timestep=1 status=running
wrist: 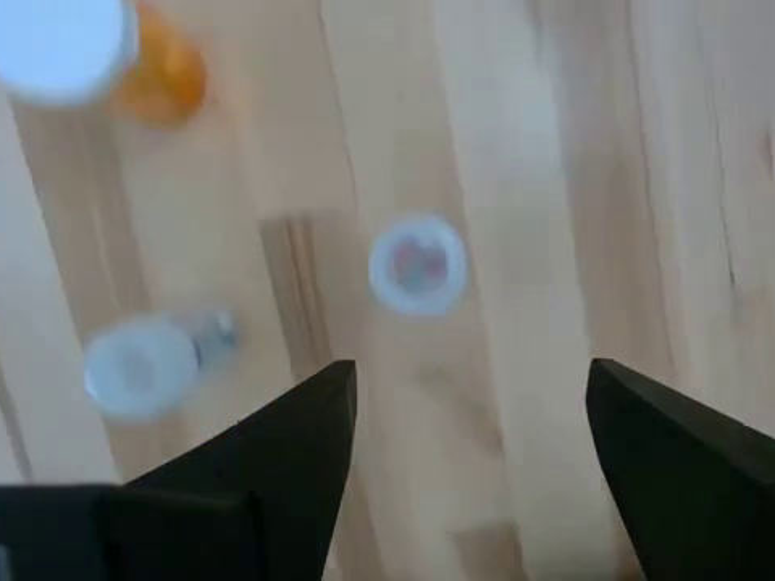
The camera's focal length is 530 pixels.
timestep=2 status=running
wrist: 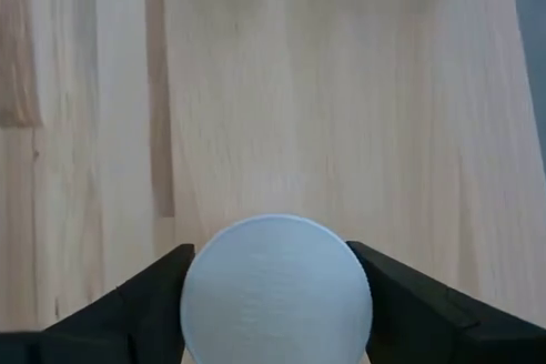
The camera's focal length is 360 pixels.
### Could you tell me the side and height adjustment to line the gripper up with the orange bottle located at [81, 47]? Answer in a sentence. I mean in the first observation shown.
Lining the jaws up with the orange bottle located at [81, 47] requires a translation of 11.1 cm left and 7.0 cm up.

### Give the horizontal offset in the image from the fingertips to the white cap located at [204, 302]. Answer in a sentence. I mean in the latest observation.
Measured sideways from the fingers, the position of the white cap located at [204, 302] is 1.7 cm left.

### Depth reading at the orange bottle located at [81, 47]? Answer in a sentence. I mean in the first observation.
The estimated depth of the orange bottle located at [81, 47] from the camera is 15.1 cm.

